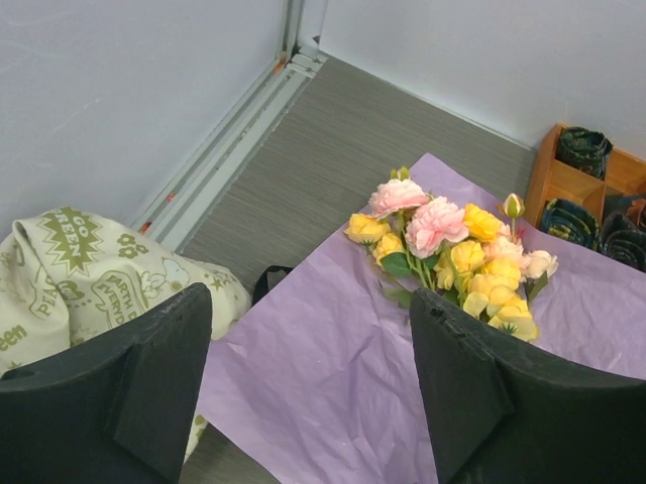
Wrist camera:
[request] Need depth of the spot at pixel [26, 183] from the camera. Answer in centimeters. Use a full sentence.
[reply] In camera coordinates, the spot at pixel [26, 183] has a depth of 37.8 centimeters.
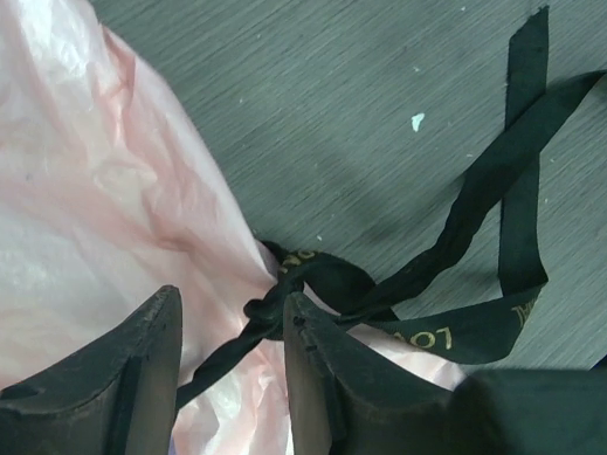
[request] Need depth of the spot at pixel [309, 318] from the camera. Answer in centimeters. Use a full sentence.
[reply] In camera coordinates, the spot at pixel [309, 318] has a depth of 11.1 centimeters.
